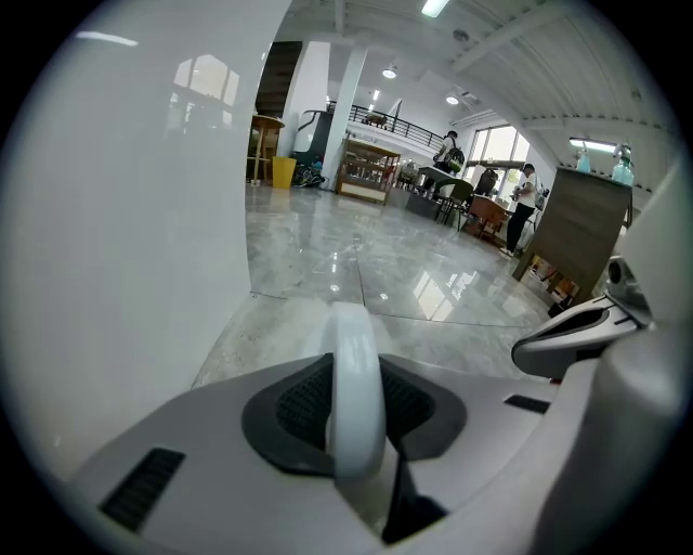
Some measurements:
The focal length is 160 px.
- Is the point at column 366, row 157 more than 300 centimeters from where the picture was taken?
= no
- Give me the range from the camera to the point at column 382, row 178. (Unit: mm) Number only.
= 2061
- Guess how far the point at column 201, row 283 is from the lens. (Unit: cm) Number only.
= 11.2
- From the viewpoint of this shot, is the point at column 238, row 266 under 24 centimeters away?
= yes
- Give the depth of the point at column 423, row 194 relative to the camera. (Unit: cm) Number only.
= 246.0
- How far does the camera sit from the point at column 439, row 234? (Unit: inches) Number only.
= 44.1
